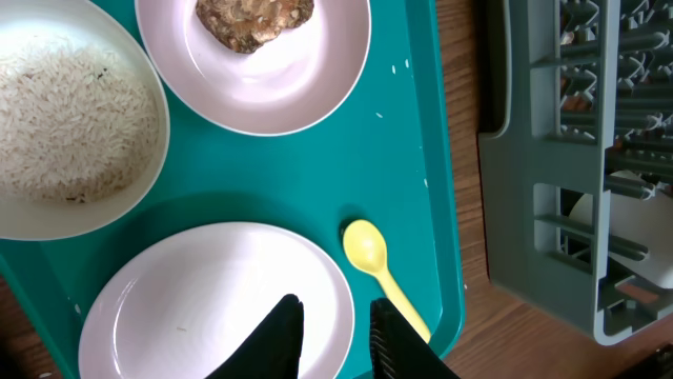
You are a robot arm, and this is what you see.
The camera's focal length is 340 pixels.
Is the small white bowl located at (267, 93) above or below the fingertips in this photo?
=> above
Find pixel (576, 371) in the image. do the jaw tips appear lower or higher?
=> higher
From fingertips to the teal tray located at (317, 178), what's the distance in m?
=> around 0.167 m
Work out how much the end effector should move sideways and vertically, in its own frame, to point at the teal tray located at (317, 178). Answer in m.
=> left: 0.015 m, then down: 0.032 m
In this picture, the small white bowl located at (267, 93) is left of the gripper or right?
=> left
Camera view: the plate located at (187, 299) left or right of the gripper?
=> left
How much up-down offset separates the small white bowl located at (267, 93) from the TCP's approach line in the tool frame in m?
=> up: 0.031 m
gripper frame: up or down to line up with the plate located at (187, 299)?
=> down
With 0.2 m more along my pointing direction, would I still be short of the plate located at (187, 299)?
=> no
